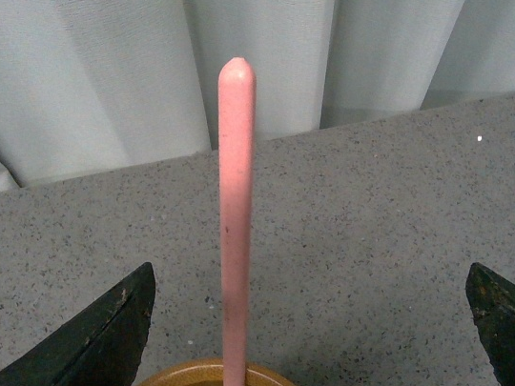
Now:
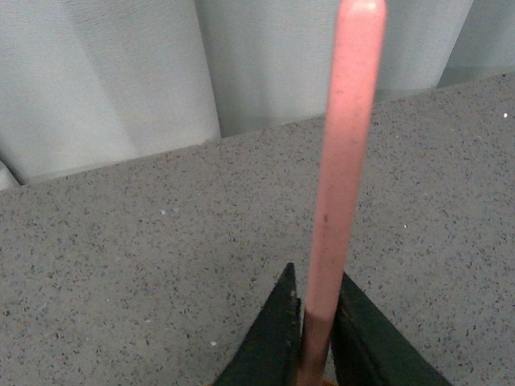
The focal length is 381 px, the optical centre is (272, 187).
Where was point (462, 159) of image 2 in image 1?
[435, 179]
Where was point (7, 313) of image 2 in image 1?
[0, 306]
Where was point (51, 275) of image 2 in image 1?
[43, 273]
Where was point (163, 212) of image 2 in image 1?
[151, 218]
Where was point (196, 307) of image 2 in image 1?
[177, 308]
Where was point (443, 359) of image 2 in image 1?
[402, 365]
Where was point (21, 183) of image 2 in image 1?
[20, 185]
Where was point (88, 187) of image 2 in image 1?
[82, 191]
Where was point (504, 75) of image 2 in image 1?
[481, 101]
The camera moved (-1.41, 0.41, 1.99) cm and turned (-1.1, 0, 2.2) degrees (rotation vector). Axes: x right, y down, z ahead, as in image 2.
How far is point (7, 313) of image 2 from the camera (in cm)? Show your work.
Same point in image 1: (0, 306)
Lens distortion: small
Corrected for the turn = (0, 306) rotated by (1.1, 0, -2.2) degrees = (6, 308)
Parallax in y = 308 - 313 = -5 px, too small to triangulate
Depth ~ 24.3 cm
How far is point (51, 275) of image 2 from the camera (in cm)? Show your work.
Same point in image 1: (43, 273)
Lens distortion: small
Corrected for the turn = (43, 273) rotated by (1.1, 0, -2.2) degrees = (47, 274)
Parallax in x = 47 - 51 = -4 px, too small to triangulate
Depth ~ 25.7 cm
